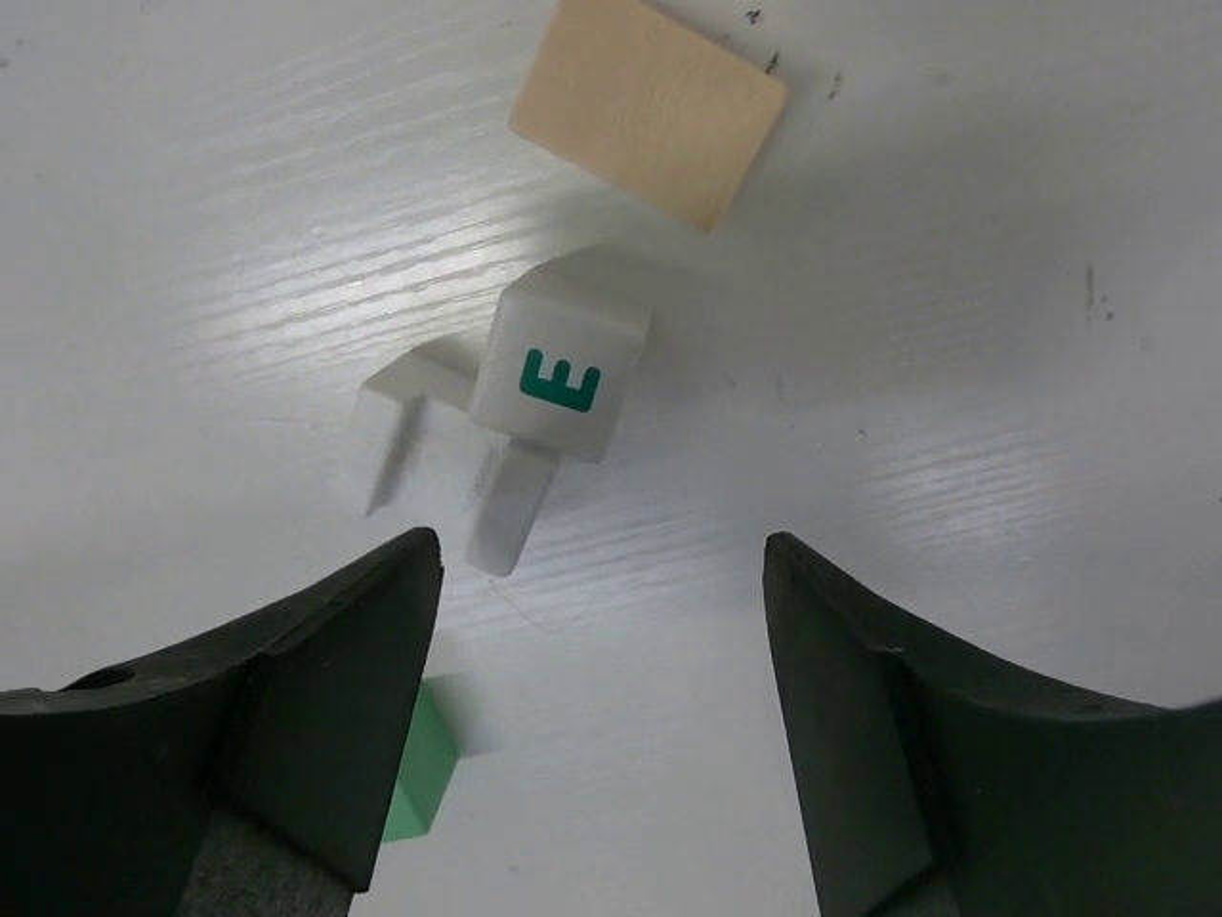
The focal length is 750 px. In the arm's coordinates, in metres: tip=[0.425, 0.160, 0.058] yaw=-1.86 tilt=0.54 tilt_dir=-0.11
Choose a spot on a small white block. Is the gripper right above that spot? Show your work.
Small white block: pixel (520, 482)
Going straight down, the gripper lands at: (623, 475)
Error right in the image ~ -0.019 m
Error up in the image ~ 0.008 m
Image right, in the arm's axes = (cos(yaw), sin(yaw)) = (cos(-1.86), sin(-1.86)) = (-0.285, -0.958)
Image up, in the arm's axes = (-sin(yaw), cos(yaw)) = (0.958, -0.285)
Move = error right * image right + error up * image up = -0.019 * (-0.285, -0.958) + 0.008 * (0.958, -0.285) = (0.013, 0.016) m
New position = tip + move = (0.425, 0.160) + (0.013, 0.016) = (0.438, 0.176) m
Distance to move = sqrt(0.013**2 + 0.016**2) = 0.021 m
Lined up (within 0.02 m)? 0.021 >= 0.02, so no
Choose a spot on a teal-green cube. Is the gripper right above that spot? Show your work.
Teal-green cube: pixel (430, 753)
Going straight down, the gripper lands at: (623, 475)
Error right in the image ~ -0.054 m
Error up in the image ~ -0.082 m
Image right, in the arm's axes = (cos(yaw), sin(yaw)) = (cos(-1.86), sin(-1.86)) = (-0.285, -0.958)
Image up, in the arm's axes = (-sin(yaw), cos(yaw)) = (0.958, -0.285)
Move = error right * image right + error up * image up = -0.054 * (-0.285, -0.958) + (-0.082) * (0.958, -0.285) = (-0.063, 0.075) m
New position = tip + move = (0.425, 0.160) + (-0.063, 0.075) = (0.362, 0.235) m
Distance to move = sqrt((-0.063)**2 + 0.075**2) = 0.098 m
Lined up (within 0.02 m)? 0.098 >= 0.02, so no
